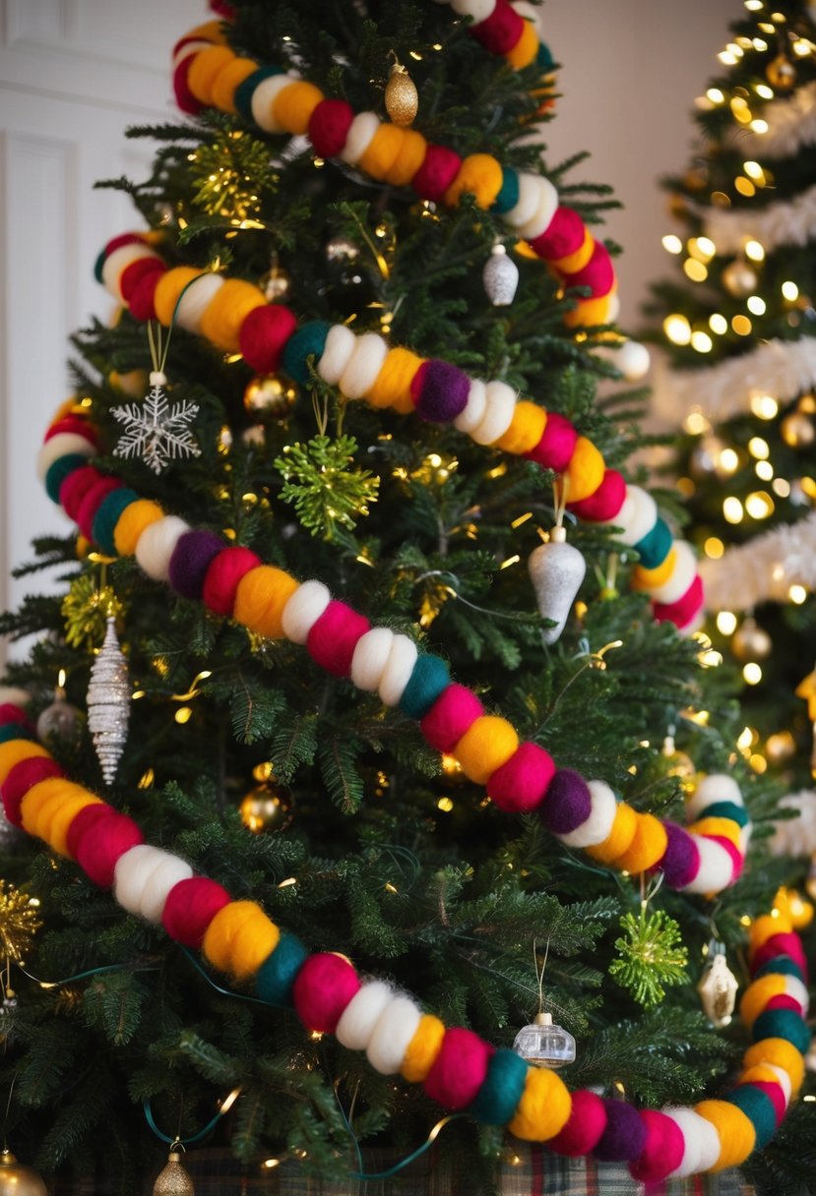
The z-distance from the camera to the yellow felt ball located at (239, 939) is 0.779 m.
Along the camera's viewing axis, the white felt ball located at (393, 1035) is 0.755 m out.
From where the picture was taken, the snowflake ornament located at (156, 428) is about 0.884 m away.
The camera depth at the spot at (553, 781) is 0.825 m.
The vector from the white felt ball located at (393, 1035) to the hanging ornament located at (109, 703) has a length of 0.222 m.
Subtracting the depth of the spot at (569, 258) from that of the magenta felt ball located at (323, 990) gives -0.190 m.
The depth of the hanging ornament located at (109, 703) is 0.871 m.
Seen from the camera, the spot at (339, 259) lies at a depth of 0.926 m.
